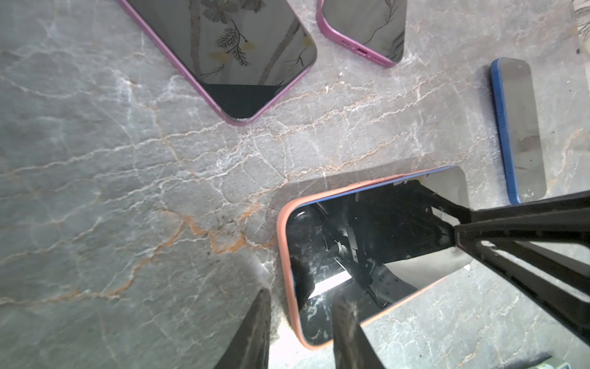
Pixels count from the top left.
The correct sideways move for the gripper to avoid the salmon phone case at pixel (x=373, y=183) is to the left.
Moving the pink phone case at pixel (x=148, y=29) over to the purple phone at pixel (x=363, y=25) requires a horizontal shift in the frame to the right.
The horizontal direction the salmon phone case at pixel (x=373, y=183) must move in the image to reach the blue phone at pixel (x=511, y=71) is right.
Pushing the pink phone case at pixel (x=148, y=29) to the blue phone at pixel (x=511, y=71) moves it, in depth from the camera, farther
toward the pink phone case at pixel (x=148, y=29), the camera-relative depth direction for the purple phone at pixel (x=363, y=25): closer
Toward the salmon phone case at pixel (x=373, y=183), the pink phone case at pixel (x=148, y=29) must move in the image in this vertical direction: down.
the depth move for the blue phone at pixel (x=511, y=71) to reach the salmon phone case at pixel (x=373, y=183), relative to the camera, is closer
The vertical direction in the picture that takes the salmon phone case at pixel (x=373, y=183) to the blue phone at pixel (x=511, y=71) is up.
